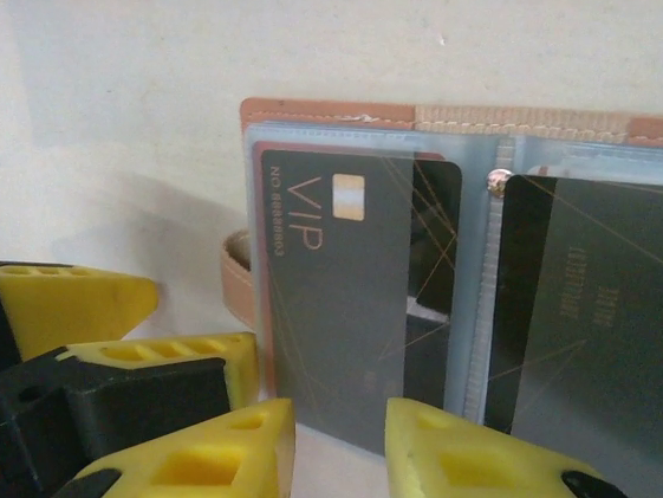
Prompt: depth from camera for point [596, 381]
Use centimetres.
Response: 9.0 cm

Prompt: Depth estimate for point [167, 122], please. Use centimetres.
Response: 17.5 cm

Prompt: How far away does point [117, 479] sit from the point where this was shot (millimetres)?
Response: 61 mm

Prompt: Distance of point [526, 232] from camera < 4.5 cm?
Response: no

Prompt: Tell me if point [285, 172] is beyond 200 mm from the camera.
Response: no

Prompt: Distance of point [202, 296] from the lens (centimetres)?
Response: 19.4 cm

